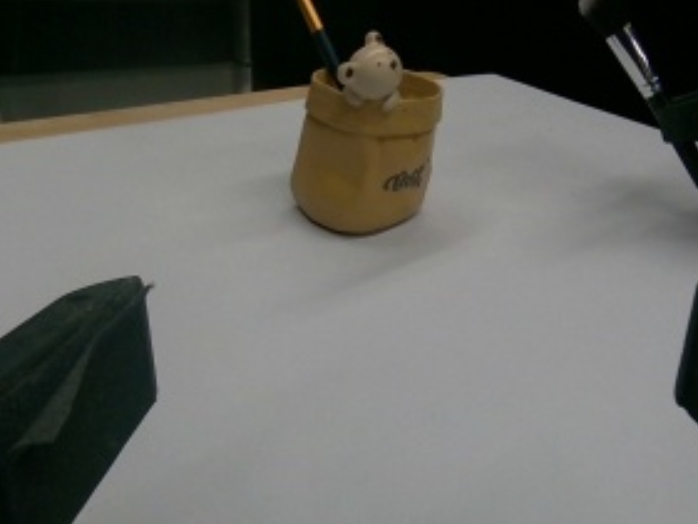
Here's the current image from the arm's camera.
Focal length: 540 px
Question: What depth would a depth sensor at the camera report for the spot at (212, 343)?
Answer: 8.9 inches

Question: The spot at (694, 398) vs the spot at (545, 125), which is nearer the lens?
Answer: the spot at (694, 398)

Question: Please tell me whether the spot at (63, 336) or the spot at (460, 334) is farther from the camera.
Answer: the spot at (460, 334)

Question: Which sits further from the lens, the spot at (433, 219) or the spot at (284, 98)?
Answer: the spot at (284, 98)

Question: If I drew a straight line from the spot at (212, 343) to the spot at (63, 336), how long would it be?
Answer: 6.4 inches

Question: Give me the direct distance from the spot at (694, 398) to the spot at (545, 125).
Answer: 19.2 inches

